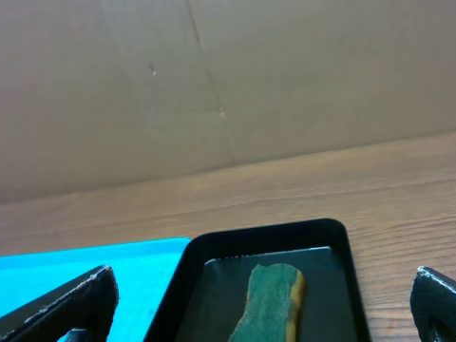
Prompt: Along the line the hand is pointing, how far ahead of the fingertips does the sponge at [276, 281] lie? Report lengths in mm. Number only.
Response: 155

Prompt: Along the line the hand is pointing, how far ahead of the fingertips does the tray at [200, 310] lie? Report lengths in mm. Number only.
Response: 160

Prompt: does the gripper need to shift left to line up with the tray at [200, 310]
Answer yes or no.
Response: yes

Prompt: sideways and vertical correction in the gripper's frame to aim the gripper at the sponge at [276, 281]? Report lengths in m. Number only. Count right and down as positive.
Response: (+0.013, +0.152)

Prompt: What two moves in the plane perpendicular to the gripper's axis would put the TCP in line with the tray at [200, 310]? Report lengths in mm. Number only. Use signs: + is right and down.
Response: (-66, +197)

